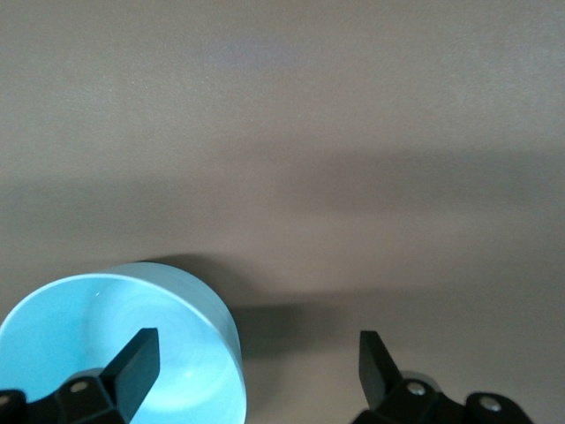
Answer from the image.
Which has the lower depth value, point column 325, row 349 or point column 234, row 21? Answer in a sentence. Point column 234, row 21 is nearer.
what depth is point column 375, row 256 at
Tell me briefly. Roughly 17.7 cm.
Give the 3D distance separating point column 325, row 349 and point column 234, row 21. Tell me briefly. approx 17.4 cm
distance camera point column 403, row 62
Tell me briefly. 15.6 cm.
What is the depth value of point column 229, row 398? Tell me briefly. 17.7 cm.
Could you estimate how far point column 235, row 75 is from the camera? Answer in a sentence. That's 16.2 cm.
Straight-line distance, point column 235, row 75 to point column 229, row 398? Tell me briefly. Straight line: 16.3 cm.
Work out how far point column 382, row 238 is from the camera's viewpoint. Answer in a sentence. The depth is 17.4 cm.
